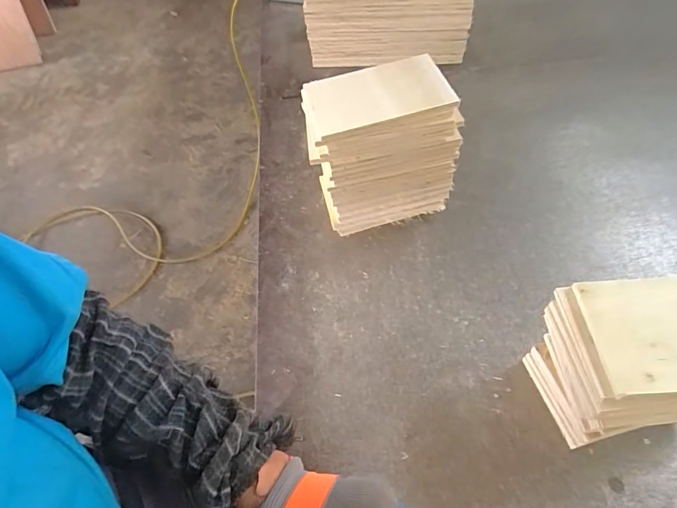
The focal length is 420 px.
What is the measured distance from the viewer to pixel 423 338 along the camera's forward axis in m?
0.597

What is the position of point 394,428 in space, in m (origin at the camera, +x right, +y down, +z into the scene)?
(0.071, 0.223, 0.535)

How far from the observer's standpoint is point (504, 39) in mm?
1074

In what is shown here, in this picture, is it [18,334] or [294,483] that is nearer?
[18,334]

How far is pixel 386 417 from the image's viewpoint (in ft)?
1.779

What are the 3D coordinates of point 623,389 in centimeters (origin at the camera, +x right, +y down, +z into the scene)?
(25.3, 12.1, 37.3)

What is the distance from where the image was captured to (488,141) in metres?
0.813

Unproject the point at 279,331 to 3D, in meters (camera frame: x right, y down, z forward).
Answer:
(-0.089, 0.116, 0.629)

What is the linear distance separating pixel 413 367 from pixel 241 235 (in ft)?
4.168

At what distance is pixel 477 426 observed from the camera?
1.720ft

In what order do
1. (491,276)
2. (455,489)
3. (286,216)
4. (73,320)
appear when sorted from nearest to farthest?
1. (73,320)
2. (455,489)
3. (491,276)
4. (286,216)

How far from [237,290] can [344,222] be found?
39.24 inches

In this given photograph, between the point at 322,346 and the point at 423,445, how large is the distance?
18.6 cm

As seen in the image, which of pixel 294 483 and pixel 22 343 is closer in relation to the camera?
pixel 22 343

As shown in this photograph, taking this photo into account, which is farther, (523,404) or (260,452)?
(523,404)

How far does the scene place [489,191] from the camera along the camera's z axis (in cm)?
74.3

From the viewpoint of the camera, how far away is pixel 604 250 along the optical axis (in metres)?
0.665

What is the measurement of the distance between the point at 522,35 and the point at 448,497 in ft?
3.571

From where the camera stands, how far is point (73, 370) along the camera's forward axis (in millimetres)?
330

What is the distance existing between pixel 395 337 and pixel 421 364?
0.052 m

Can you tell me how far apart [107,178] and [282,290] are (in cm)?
165.7

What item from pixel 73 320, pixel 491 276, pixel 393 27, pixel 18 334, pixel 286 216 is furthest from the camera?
pixel 393 27

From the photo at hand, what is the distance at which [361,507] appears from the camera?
30.8 centimetres
